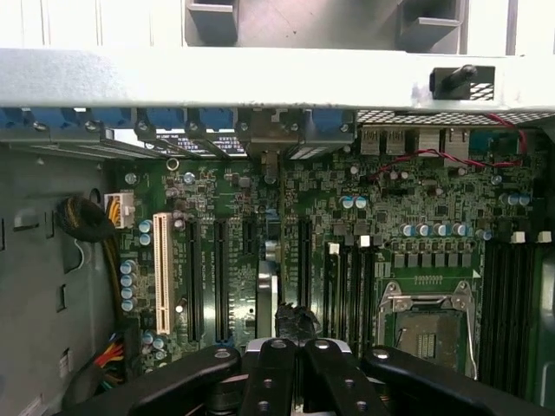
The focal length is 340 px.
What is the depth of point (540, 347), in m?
0.266
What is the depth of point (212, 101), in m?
0.099
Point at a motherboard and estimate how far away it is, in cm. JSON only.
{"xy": [351, 238], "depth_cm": 24.0}
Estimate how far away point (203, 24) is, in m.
0.234
